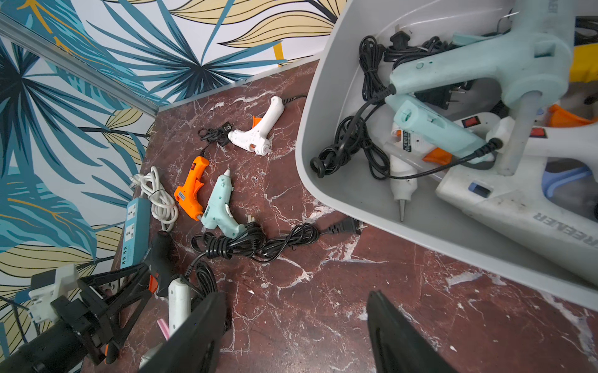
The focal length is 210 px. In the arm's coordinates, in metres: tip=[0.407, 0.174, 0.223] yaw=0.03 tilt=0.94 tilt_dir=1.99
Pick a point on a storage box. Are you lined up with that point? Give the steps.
Storage box: pixel (326, 97)
Where the gripper would land if lowered vertically: (368, 284)
Gap right in the image ≈ -0.018 m
Gap up in the image ≈ 0.228 m
Image right, in the arm's axes = (cos(yaw), sin(yaw)) = (cos(0.03), sin(0.03)) = (1.000, 0.030)
Image up, in the arm's axes = (-sin(yaw), cos(yaw)) = (-0.030, 1.000)
Move = gap right * image right + gap up * image up = -0.018 * (1.000, 0.030) + 0.228 * (-0.030, 1.000) = (-0.025, 0.227) m
Goal = tip + move = (0.407, 0.174) + (-0.025, 0.227) = (0.382, 0.401) m
Distance to move = sqrt((-0.025)^2 + 0.227^2) = 0.228 m
Lined up (within 0.02 m)? 0.228 >= 0.02, so no
